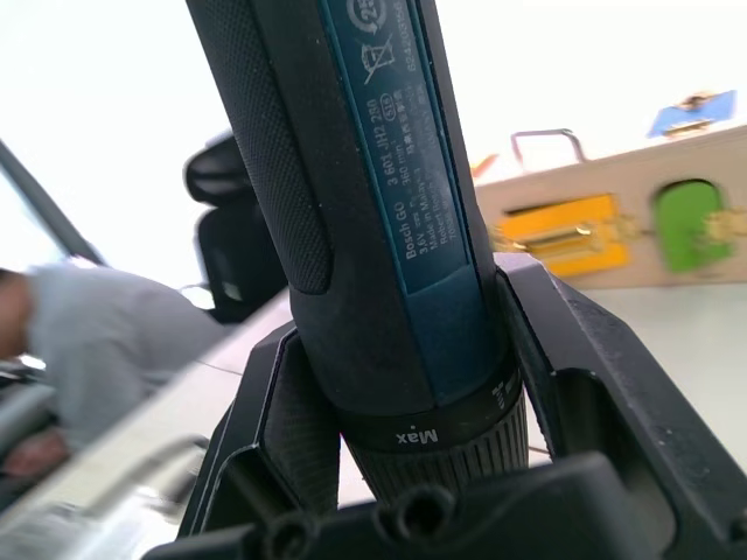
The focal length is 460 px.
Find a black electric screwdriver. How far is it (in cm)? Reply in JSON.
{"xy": [335, 86], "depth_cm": 5.7}
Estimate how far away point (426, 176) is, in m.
0.063
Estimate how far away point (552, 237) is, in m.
0.415
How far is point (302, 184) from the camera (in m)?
0.061
